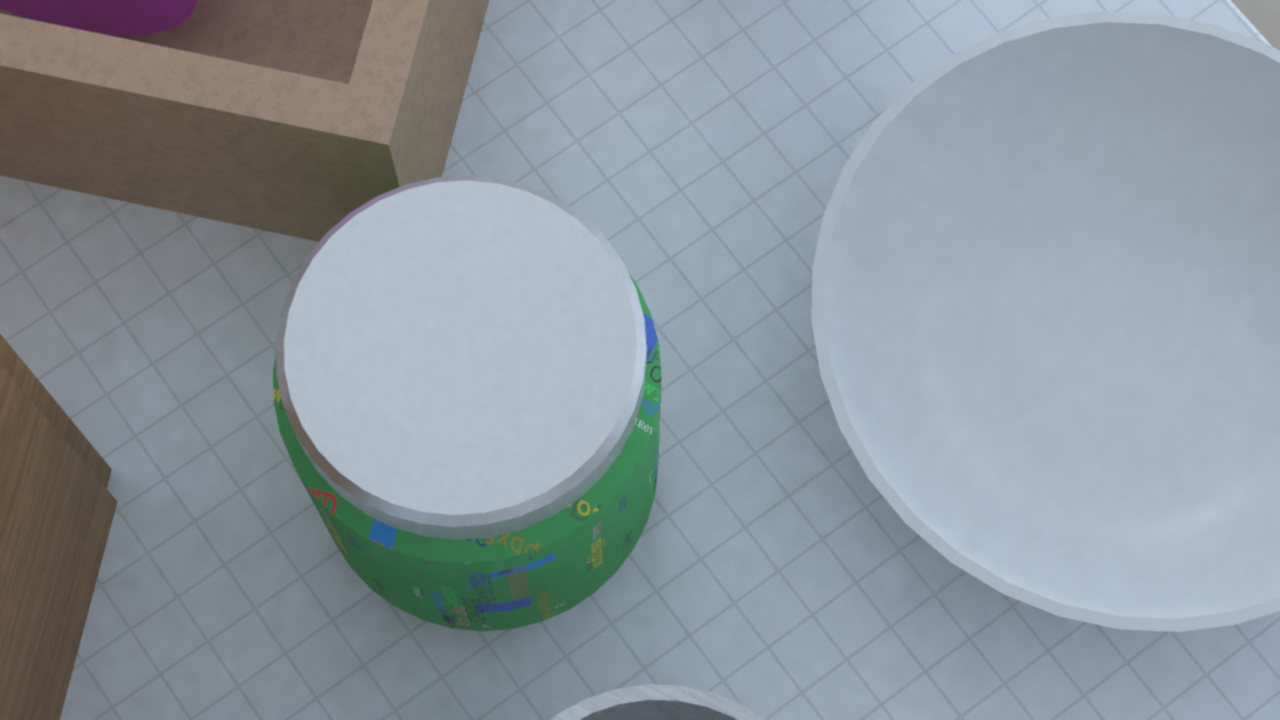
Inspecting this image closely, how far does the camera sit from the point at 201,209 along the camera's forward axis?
0.578m

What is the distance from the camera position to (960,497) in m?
0.545

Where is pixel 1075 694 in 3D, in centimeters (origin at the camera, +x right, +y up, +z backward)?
(10.5, -8.1, -54.5)

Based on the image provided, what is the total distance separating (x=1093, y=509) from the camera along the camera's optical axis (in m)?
0.555

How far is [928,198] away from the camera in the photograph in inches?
22.35

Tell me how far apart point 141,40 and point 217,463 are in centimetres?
11.8

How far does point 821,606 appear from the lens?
55.2 centimetres

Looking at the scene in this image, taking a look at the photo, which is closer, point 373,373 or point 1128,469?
point 373,373

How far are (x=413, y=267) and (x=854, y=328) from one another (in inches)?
4.92

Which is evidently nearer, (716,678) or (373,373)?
(373,373)

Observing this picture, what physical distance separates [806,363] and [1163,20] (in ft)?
0.402

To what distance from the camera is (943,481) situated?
0.546 metres

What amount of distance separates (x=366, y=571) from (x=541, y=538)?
0.065 metres

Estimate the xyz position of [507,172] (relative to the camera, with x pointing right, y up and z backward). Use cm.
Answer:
(-3.5, 4.9, -58.8)

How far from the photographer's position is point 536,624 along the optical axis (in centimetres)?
55.0

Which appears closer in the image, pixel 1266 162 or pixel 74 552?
pixel 74 552

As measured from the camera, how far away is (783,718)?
543mm
